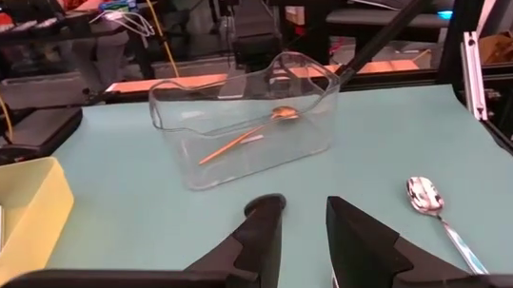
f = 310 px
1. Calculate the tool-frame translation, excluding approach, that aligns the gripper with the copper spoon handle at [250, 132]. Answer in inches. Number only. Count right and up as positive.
-1.6, -2.1
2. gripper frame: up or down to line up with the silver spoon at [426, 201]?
down
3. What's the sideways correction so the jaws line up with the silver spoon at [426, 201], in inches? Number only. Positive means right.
6.5
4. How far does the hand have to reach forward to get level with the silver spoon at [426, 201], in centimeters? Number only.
22.1
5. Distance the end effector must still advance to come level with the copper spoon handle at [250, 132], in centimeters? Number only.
28.8
